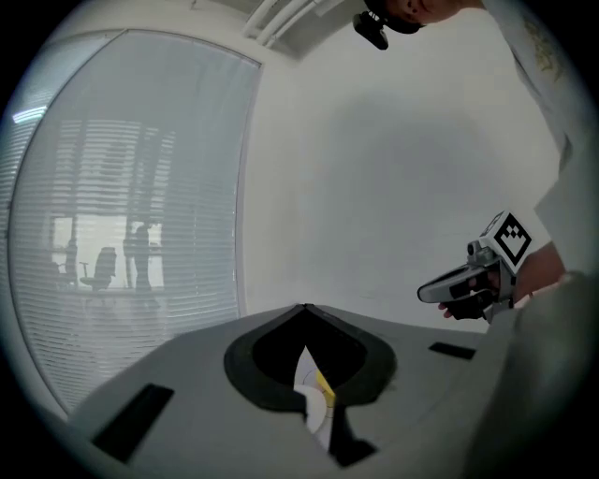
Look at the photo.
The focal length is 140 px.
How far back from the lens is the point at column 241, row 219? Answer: 0.543 metres
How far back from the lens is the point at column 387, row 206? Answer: 0.395 metres
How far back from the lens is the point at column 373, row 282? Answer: 0.421 metres
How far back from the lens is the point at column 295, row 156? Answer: 0.748 metres
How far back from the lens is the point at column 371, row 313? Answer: 0.417 metres
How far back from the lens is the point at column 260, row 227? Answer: 0.595 metres
